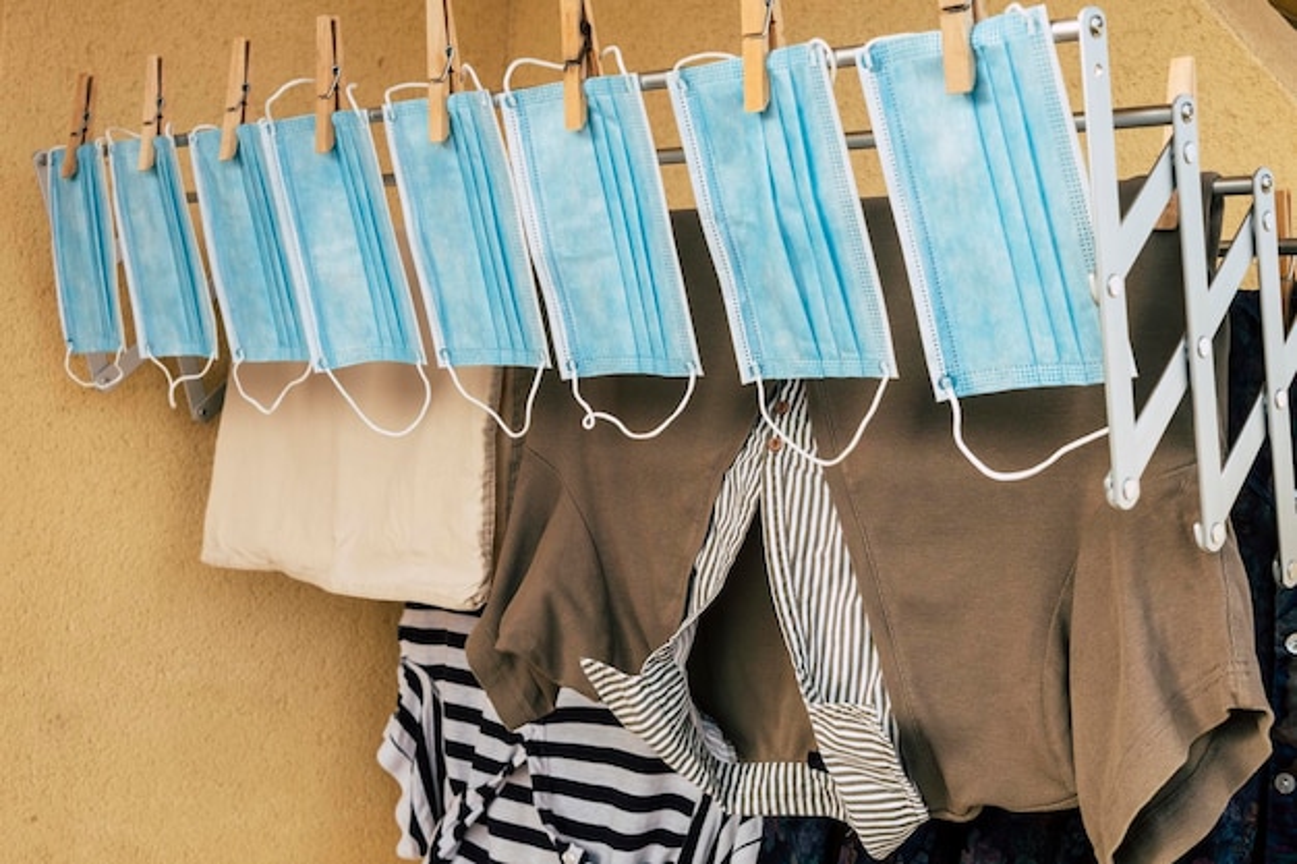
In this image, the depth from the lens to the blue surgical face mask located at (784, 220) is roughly 1093 mm.
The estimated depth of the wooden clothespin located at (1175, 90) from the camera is 1065 mm.
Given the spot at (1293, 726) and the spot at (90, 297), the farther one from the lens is the spot at (90, 297).
